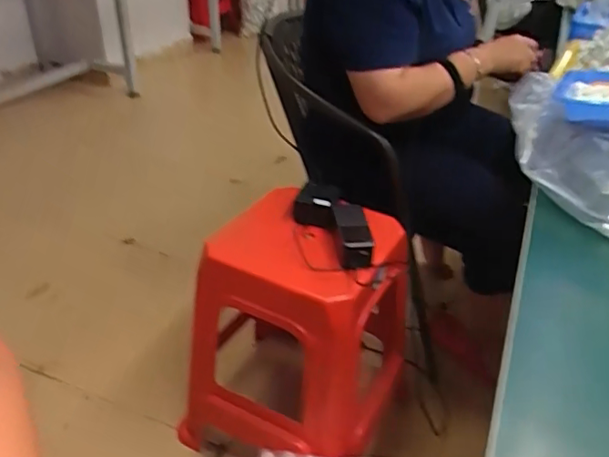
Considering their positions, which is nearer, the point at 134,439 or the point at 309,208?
the point at 309,208

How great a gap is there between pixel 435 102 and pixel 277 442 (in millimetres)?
825

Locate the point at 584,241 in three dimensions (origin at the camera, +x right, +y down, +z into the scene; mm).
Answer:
(297, 14, 577)

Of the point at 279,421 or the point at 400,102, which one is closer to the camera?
the point at 279,421

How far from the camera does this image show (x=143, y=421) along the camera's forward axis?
4.076ft

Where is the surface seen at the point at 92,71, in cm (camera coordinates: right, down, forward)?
(-98.0, -72.8, 266.7)

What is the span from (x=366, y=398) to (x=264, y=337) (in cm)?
36.6

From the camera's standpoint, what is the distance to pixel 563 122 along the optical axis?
2.178 ft

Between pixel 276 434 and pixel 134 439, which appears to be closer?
pixel 276 434

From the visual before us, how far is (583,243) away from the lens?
57.6cm

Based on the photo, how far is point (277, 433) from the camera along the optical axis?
1.04m

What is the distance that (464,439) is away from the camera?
115.5 cm

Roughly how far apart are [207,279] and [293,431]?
0.32 m

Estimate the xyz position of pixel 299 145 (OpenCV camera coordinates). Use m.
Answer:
(-0.009, -0.183, 1.235)

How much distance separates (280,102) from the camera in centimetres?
120.4

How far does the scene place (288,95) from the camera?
1177 millimetres

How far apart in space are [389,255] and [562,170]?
514 millimetres

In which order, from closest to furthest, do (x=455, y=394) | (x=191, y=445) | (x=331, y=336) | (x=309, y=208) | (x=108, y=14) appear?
(x=331, y=336)
(x=309, y=208)
(x=191, y=445)
(x=455, y=394)
(x=108, y=14)

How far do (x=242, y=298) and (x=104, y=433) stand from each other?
533mm

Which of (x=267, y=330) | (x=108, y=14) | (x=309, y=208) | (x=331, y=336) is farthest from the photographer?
(x=108, y=14)

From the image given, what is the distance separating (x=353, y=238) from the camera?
95.4 centimetres

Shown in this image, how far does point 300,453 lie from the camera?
101.5cm
